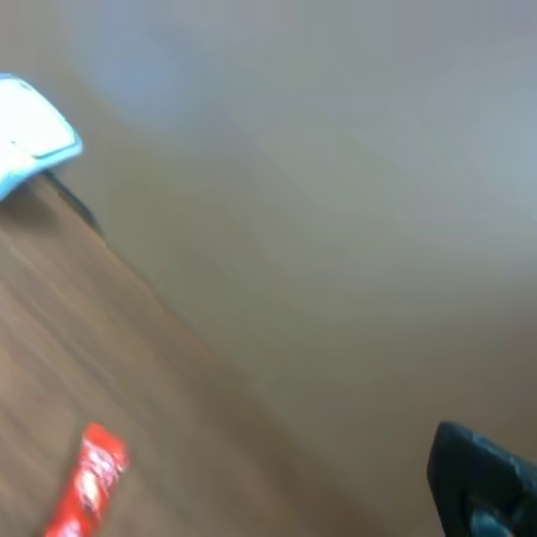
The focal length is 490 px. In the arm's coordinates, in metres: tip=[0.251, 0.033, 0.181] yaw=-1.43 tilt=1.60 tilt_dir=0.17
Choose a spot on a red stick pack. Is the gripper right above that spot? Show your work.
Red stick pack: pixel (82, 485)
Spot straight below the gripper: below the picture
Gap right in the picture ≈ 0.082 m
Gap up in the picture ≈ 0.167 m
Picture right, in the arm's axes = (cos(yaw), sin(yaw)) = (cos(-1.43), sin(-1.43)) = (0.140, -0.990)
Picture up, in the arm's axes = (-sin(yaw), cos(yaw)) = (0.990, 0.140)
Move = gap right × picture right + gap up × picture up = 0.082 × (0.140, -0.990) + 0.167 × (0.990, 0.140) = (0.177, -0.058) m
Goal = tip + move = (0.251, 0.033) + (0.177, -0.058) = (0.428, -0.025) m
Length of the move = √(0.177² + (-0.058)²) = 0.186 m
Lined up (within 0.02 m)? 0.186 ≥ 0.02, so no
